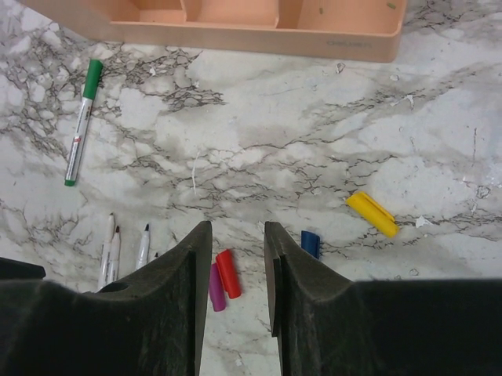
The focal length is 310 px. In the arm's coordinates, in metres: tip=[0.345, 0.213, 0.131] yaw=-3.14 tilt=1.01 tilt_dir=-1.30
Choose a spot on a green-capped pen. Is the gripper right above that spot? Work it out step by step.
Green-capped pen: pixel (81, 126)
Spot straight below the gripper: (295, 220)
Offset right in the image ≈ -0.231 m
Offset up in the image ≈ 0.100 m
Image right, in the arm's axes = (cos(yaw), sin(yaw)) = (cos(-3.14), sin(-3.14)) = (-1.000, -0.002)
Image up, in the arm's axes = (-sin(yaw), cos(yaw)) = (0.002, -1.000)
Move = offset right × image right + offset up × image up = -0.231 × (-1.000, -0.002) + 0.100 × (0.002, -1.000) = (0.231, -0.100) m
New position = tip + move = (0.345, 0.213) + (0.231, -0.100) = (0.576, 0.113) m
Distance to move = √(0.231² + (-0.100)²) = 0.252 m
Lined up (within 0.02 m)? 0.252 ≥ 0.02, so no
